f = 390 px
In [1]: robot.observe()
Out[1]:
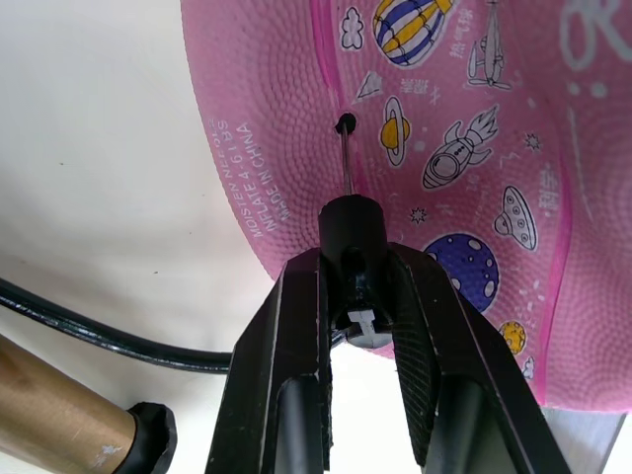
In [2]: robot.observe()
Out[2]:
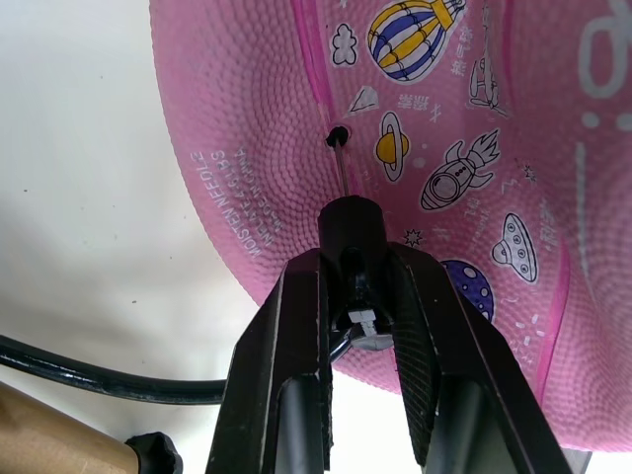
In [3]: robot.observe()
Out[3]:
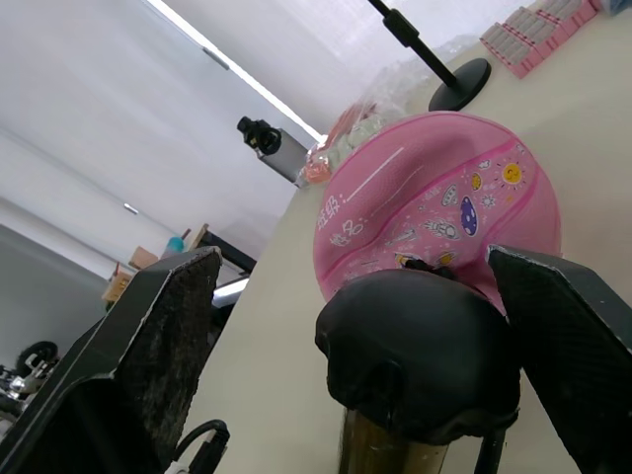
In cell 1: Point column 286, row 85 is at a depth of 9 centimetres.
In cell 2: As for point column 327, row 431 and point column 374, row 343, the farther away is point column 374, row 343.
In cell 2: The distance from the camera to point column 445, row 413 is 6 centimetres.
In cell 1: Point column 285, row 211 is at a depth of 10 centimetres.
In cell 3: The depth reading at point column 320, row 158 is 67 centimetres.
